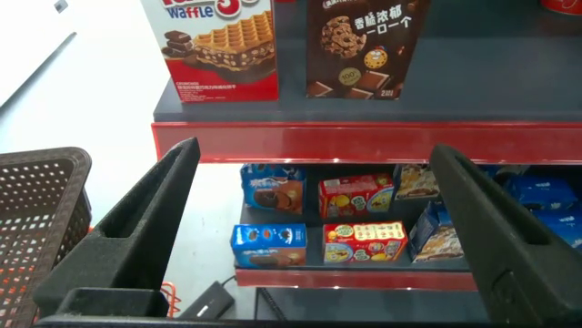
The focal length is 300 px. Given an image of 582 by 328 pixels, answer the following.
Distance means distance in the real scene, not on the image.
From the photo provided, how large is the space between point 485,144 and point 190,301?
114.7 cm

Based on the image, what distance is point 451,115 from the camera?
0.905ft

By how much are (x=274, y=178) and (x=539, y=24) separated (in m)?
0.49

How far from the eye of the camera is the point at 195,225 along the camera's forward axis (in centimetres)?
132.2

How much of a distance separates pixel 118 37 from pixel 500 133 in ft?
9.12

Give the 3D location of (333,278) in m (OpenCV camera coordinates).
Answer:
(0.087, 0.227, 0.608)

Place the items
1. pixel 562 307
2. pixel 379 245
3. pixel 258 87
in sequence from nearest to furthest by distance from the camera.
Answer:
pixel 562 307, pixel 258 87, pixel 379 245

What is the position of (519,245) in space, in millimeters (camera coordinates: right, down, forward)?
(60, 20, 77)

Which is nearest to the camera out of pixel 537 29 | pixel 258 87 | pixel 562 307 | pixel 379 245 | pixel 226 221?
pixel 562 307

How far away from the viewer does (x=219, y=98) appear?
30.1cm

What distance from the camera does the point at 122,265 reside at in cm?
7.2

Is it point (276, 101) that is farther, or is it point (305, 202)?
point (305, 202)

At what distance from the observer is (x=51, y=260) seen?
27.1 centimetres

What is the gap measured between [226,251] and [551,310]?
49.39 inches

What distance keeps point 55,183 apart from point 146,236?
42.4 centimetres

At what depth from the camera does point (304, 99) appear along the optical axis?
0.30 meters

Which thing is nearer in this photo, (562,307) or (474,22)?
(562,307)

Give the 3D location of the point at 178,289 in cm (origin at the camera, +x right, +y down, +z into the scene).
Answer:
(-43.4, 46.9, 113.8)

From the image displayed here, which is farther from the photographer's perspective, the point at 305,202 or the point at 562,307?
the point at 305,202

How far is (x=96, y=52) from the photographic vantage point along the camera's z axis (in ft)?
7.37

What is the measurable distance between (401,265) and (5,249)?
0.65 meters

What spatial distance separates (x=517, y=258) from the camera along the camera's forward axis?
0.248 ft

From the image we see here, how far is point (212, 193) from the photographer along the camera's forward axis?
4.674 feet
